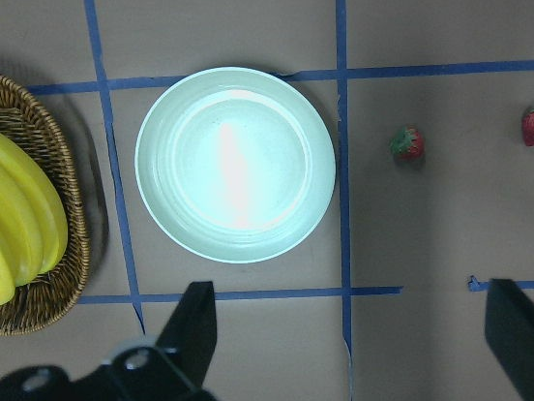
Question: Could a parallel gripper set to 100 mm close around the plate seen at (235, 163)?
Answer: Nope

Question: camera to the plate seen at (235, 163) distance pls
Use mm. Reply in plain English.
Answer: That's 462 mm.

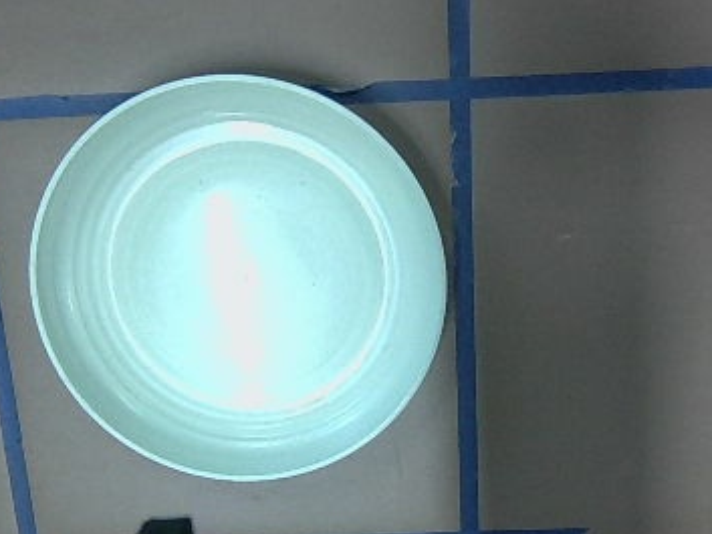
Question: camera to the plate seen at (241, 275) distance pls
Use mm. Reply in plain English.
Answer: That's 464 mm.

